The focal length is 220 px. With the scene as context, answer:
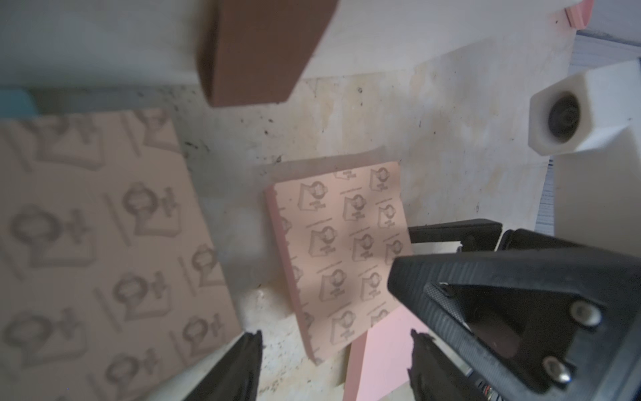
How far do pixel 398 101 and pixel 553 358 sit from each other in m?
0.13

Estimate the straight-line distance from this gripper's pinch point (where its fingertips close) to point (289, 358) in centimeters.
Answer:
3.7

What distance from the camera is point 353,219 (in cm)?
10.3

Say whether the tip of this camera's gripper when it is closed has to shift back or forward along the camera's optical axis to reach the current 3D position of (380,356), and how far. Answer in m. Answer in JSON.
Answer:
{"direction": "forward", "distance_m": 0.057}

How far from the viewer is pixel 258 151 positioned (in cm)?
9.0

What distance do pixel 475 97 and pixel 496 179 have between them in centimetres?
11.1

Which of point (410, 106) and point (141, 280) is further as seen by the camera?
point (410, 106)

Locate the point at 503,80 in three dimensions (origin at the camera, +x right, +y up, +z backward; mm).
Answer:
(176, 123, -224)

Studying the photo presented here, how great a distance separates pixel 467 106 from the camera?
18.8cm

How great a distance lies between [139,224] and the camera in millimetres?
61

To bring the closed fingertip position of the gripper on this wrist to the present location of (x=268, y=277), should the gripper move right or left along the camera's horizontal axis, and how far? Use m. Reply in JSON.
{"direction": "left", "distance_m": 0.027}

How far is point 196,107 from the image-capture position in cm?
7.5

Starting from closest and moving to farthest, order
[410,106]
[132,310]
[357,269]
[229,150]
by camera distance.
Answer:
[132,310] → [229,150] → [357,269] → [410,106]

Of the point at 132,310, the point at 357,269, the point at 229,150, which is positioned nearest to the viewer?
the point at 132,310

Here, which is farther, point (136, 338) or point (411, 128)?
point (411, 128)

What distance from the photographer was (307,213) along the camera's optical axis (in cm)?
9.3

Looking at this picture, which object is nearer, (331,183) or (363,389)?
(331,183)

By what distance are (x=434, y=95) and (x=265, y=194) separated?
138 millimetres

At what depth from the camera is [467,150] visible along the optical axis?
0.20 metres

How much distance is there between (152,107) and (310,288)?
0.259 feet

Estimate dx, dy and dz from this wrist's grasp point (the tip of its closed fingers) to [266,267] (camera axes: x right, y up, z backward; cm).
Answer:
(-2.8, 2.7, -0.6)

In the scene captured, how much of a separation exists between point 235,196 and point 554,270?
111mm

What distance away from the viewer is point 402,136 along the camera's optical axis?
0.14m

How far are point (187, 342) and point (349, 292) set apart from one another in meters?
0.06

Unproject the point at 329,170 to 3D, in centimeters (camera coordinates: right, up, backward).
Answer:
(0.1, 1.9, -11.2)

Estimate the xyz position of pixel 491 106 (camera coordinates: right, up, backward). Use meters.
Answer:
(0.159, 0.096, -0.218)

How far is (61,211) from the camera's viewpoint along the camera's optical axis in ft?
0.17
